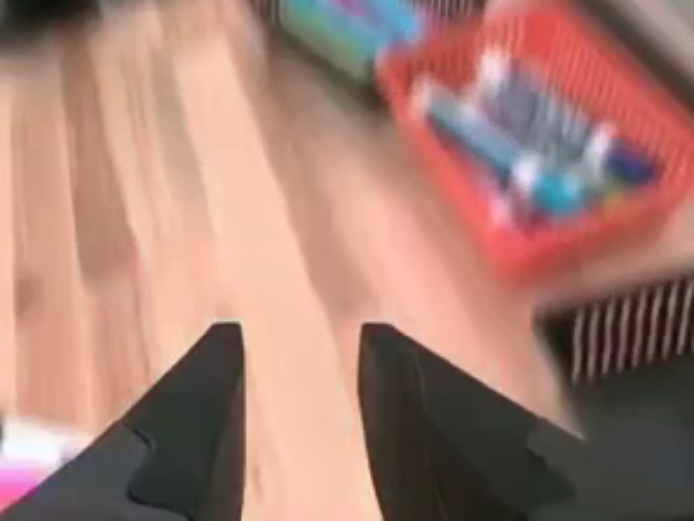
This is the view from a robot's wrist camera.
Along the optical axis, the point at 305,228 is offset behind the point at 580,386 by 3in.
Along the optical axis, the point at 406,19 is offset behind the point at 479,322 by 4in.
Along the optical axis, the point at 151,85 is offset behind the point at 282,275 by 4in.
